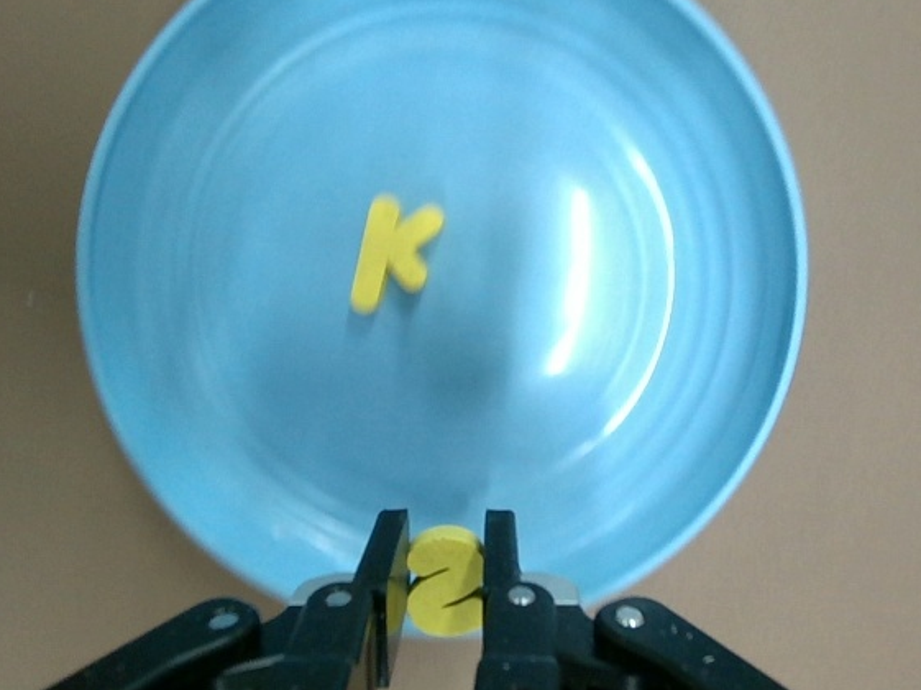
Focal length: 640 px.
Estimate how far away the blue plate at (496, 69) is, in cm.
17.2
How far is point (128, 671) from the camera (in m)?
0.096
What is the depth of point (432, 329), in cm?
19.4
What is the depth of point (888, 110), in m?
0.193
